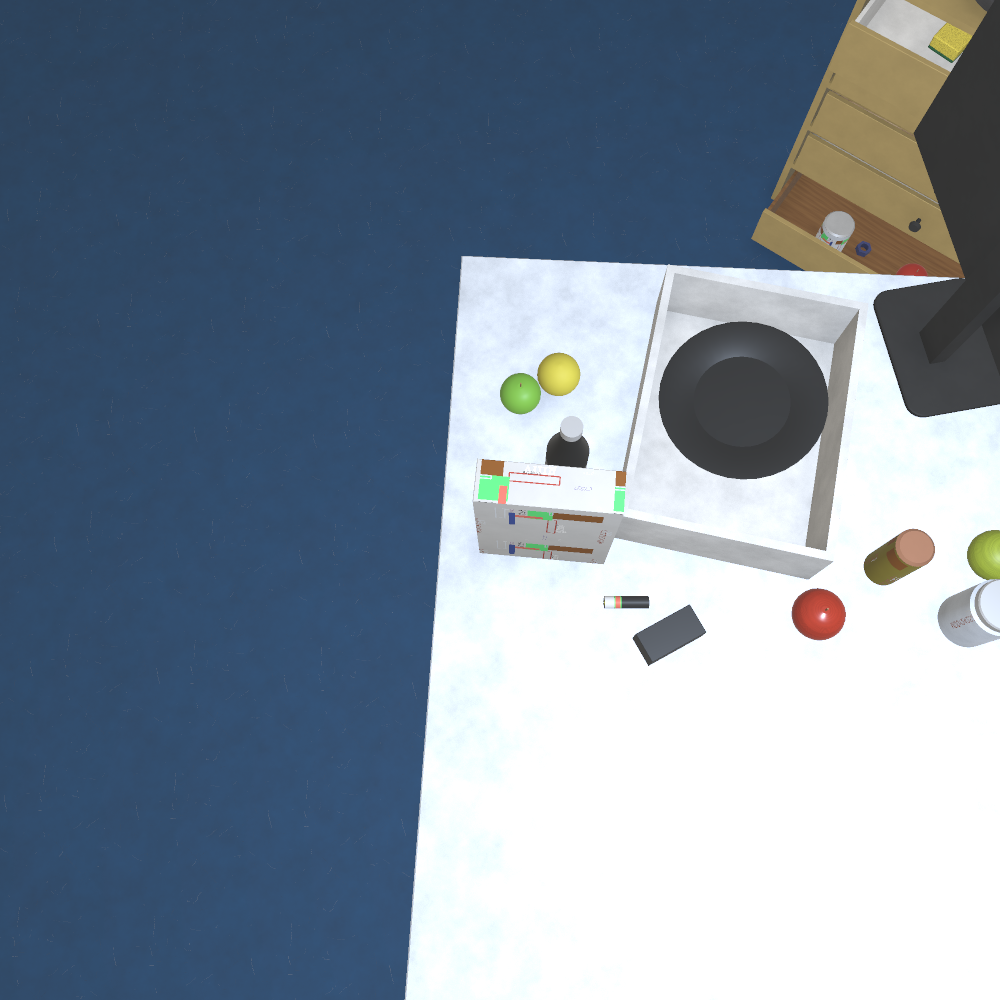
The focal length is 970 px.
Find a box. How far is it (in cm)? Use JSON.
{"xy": [547, 510], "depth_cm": 120.6}
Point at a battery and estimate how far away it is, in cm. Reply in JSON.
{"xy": [626, 602], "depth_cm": 141.9}
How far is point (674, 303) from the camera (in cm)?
154.2
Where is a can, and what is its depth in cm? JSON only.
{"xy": [899, 557], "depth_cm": 132.0}
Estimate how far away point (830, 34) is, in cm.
268.1
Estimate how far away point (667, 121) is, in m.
2.607
